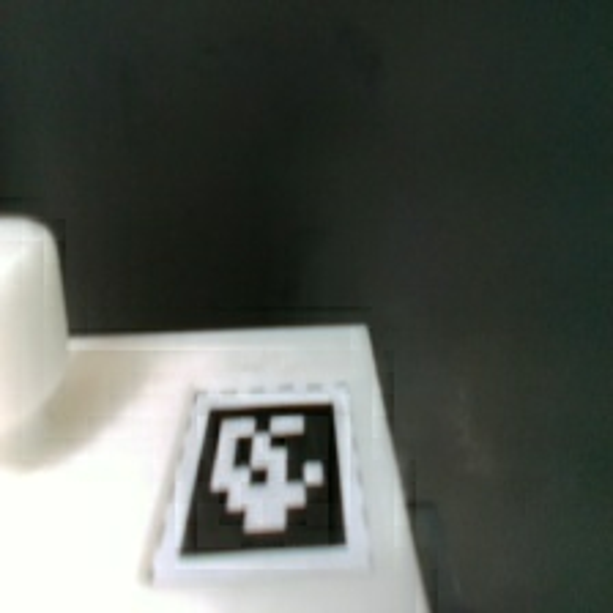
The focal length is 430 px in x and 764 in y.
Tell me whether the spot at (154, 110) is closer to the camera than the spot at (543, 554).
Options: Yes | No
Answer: Yes
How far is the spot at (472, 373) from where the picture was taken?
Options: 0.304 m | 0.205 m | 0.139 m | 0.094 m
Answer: 0.139 m
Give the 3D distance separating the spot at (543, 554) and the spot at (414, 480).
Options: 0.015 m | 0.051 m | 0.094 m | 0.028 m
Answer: 0.051 m
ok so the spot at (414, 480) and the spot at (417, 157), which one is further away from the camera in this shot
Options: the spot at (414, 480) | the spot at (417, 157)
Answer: the spot at (414, 480)
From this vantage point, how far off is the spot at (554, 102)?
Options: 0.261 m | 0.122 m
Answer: 0.122 m
